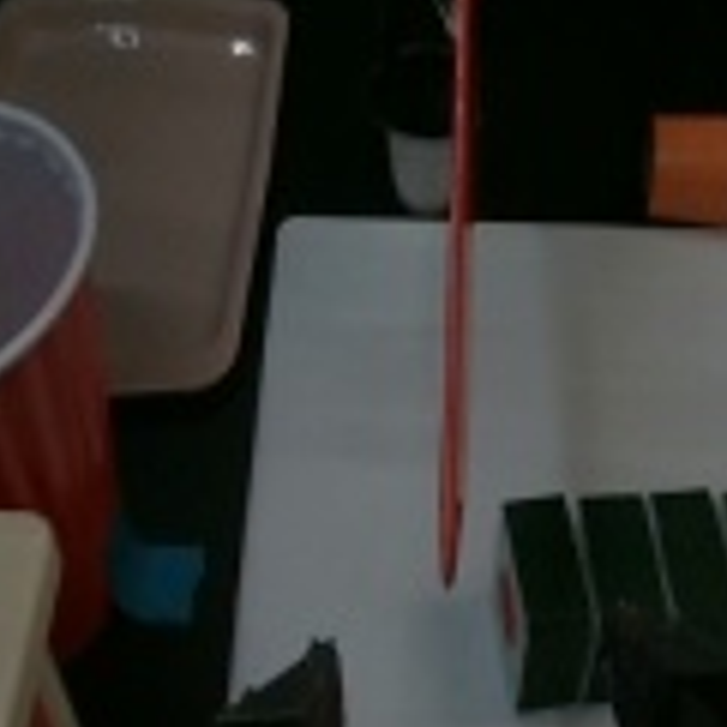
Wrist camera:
The distance between the lens and the spot at pixel (357, 627) is 29.8 centimetres.
Looking at the spot at pixel (243, 339) and the spot at pixel (411, 675), what sits nearer the lens is the spot at pixel (411, 675).
The camera is separated from the spot at pixel (123, 195) by 43.3 centimetres.
The depth of the spot at pixel (87, 381) is 25.9 centimetres.
Looking through the camera, the spot at pixel (525, 297) is about 38.5 centimetres away.
